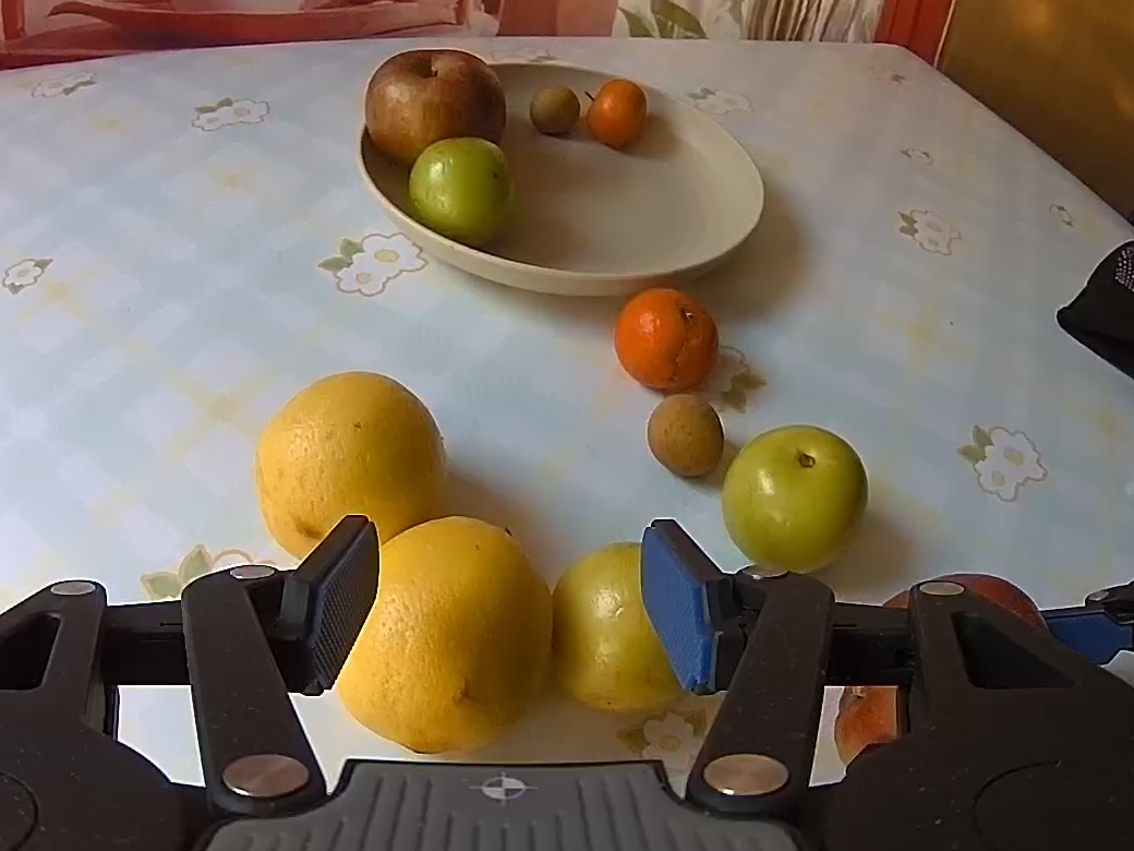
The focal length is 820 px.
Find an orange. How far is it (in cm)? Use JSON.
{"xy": [663, 335], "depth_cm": 29.3}
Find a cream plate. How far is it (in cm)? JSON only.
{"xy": [603, 222], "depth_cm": 38.2}
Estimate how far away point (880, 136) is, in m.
0.502
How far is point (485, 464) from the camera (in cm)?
27.7
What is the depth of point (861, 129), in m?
0.506
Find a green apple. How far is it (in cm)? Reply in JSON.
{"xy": [796, 482], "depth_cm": 23.4}
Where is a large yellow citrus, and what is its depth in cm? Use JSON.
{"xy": [451, 655], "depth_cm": 17.3}
